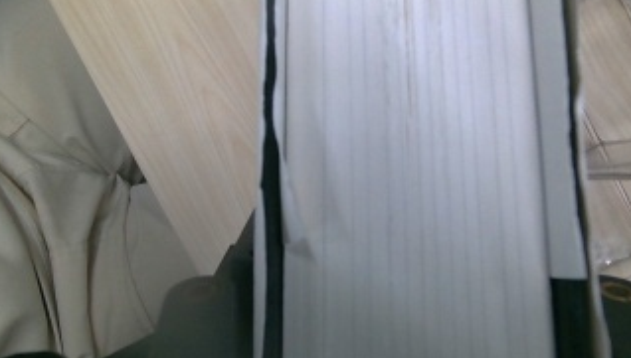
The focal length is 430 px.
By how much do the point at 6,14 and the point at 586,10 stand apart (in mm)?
476

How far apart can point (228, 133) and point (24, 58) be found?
23.0cm

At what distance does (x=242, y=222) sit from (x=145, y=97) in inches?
4.49

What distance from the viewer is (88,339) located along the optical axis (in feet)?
1.201

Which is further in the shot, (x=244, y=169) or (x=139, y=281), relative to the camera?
(x=139, y=281)

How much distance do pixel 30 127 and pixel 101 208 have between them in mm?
96

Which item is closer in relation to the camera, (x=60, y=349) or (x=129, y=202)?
(x=60, y=349)

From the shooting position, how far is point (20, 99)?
0.404 m

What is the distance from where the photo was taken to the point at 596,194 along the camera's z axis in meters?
0.271

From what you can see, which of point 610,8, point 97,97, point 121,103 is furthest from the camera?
point 97,97

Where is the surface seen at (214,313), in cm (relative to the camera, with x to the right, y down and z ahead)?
(-1.6, 2.2, 7.0)

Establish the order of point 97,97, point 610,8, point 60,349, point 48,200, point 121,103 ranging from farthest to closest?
1. point 97,97
2. point 48,200
3. point 60,349
4. point 121,103
5. point 610,8

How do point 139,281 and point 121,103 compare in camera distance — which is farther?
point 139,281

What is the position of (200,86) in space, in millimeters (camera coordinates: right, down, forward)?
(-81, -66, 314)

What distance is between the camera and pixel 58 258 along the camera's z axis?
366mm

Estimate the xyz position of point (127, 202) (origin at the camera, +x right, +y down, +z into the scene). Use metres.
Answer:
(-0.181, 0.023, 0.428)

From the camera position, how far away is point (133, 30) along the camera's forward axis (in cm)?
32.1

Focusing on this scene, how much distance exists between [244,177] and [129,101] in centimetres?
10.1

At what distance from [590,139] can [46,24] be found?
0.455 m

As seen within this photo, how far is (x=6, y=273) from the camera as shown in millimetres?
338

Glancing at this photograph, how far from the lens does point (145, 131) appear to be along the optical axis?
320 mm

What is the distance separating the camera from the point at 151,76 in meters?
0.319

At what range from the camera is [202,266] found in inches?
12.34
